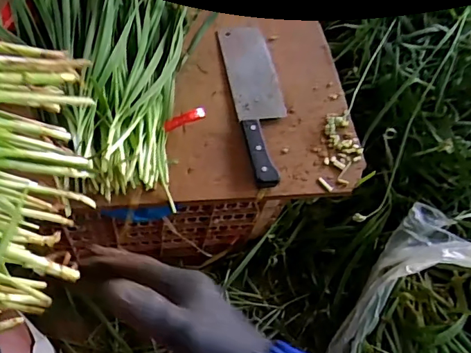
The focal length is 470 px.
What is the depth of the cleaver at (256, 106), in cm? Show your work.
Opposite edges: (235, 26), (277, 184)
Real size ≈ 21.9 cm
Size in pixels = √((277 - 235)² + (184 - 26)²) = 163 px
Depth = focal length × real size / size in pixels = 470 × 21.9 / 163 = 63.1 cm
